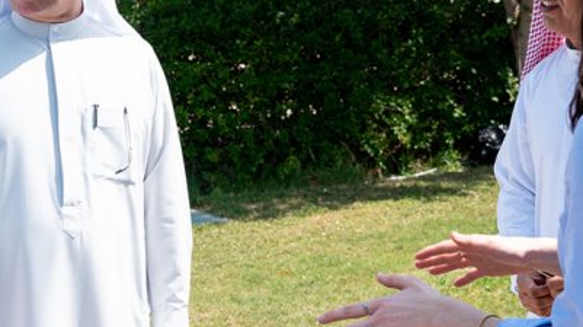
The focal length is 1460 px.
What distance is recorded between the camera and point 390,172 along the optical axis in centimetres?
1415

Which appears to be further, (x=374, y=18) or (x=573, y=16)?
(x=374, y=18)

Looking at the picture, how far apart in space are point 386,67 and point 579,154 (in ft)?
38.1

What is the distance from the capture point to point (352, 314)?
253cm

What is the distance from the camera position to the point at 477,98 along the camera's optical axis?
46.9 ft

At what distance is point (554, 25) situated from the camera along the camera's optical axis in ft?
12.9

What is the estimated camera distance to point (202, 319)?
8916 mm

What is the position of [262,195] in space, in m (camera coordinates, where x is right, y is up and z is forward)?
(-0.26, -0.28, 12.96)

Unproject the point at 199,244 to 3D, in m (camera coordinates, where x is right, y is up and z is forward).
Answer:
(-0.70, -0.62, 11.09)

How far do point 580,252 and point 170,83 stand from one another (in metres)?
10.7

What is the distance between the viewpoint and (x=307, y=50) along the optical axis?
1365cm

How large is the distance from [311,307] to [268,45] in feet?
15.6

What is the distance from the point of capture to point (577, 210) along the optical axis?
225 centimetres

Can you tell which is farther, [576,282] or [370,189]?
[370,189]

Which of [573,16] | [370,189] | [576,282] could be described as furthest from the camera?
[370,189]

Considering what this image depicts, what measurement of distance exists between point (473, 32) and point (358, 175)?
1841mm

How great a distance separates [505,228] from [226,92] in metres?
9.26

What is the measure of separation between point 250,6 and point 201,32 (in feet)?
1.77

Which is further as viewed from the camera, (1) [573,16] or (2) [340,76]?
(2) [340,76]

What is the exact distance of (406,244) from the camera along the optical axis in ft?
34.9

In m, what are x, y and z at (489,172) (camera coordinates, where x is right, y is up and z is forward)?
(1.85, -0.08, 13.83)

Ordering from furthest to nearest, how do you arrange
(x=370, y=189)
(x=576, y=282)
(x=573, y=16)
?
(x=370, y=189)
(x=573, y=16)
(x=576, y=282)

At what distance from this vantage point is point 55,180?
4.01 metres
